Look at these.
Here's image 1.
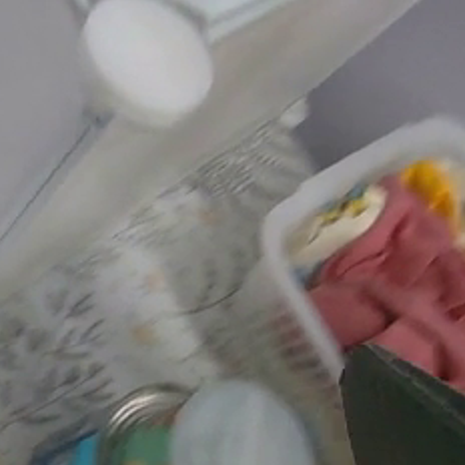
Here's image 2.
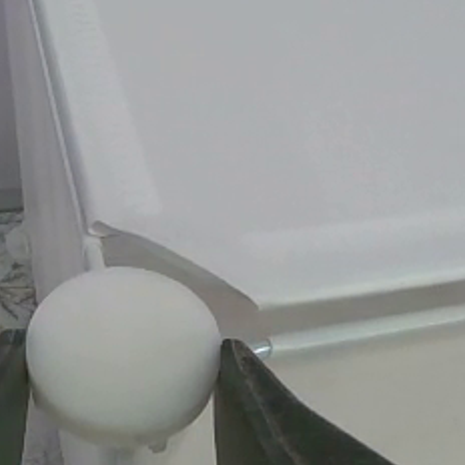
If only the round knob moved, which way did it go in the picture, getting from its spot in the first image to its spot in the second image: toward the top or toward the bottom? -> Toward the bottom
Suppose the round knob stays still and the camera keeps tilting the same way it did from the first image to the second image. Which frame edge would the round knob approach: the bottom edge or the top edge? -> The bottom edge
